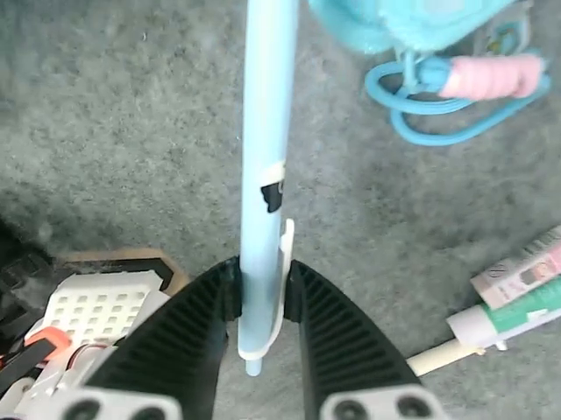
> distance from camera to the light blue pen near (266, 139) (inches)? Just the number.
4.1
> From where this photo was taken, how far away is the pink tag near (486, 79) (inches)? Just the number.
6.6
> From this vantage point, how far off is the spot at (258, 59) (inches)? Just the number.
3.8
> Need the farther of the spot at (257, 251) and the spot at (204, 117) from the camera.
spot at (204, 117)
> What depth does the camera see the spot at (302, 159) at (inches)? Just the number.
8.2
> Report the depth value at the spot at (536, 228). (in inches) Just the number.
8.8
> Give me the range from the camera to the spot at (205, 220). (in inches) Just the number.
8.7
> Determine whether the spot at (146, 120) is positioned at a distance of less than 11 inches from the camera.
Yes
